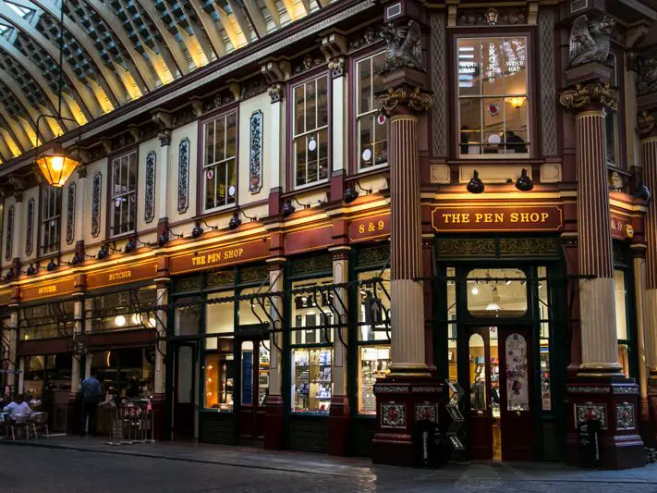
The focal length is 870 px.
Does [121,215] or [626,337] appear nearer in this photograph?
[626,337]

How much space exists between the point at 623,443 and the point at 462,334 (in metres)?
3.42

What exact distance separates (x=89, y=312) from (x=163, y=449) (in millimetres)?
8090

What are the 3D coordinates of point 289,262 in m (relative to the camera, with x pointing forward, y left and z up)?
(19.93, 0.89, -0.36)

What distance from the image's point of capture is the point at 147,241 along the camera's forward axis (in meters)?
24.2

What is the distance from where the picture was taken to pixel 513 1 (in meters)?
17.0

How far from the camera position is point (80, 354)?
2610cm

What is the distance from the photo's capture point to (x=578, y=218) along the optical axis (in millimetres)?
16292

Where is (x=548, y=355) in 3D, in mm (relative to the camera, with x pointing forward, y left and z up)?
(16552, -4148, -2057)

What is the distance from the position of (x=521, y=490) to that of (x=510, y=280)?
4.75m

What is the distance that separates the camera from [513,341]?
1670 cm

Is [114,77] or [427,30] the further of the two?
[114,77]

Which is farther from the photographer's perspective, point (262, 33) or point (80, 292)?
point (80, 292)

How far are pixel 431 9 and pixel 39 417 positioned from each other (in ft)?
51.7

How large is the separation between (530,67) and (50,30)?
1569 cm

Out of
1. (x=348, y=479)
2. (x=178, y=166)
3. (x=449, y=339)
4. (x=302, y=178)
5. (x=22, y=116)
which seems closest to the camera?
(x=348, y=479)

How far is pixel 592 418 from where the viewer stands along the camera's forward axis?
1542 centimetres

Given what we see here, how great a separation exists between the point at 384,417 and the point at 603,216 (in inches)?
215

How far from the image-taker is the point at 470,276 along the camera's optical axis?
55.7 feet

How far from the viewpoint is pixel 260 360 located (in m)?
20.6

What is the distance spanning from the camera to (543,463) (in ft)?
52.1

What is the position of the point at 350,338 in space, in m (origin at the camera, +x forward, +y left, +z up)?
(18.10, -0.46, -1.91)

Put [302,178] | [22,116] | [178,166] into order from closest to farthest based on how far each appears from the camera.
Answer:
[302,178] → [178,166] → [22,116]
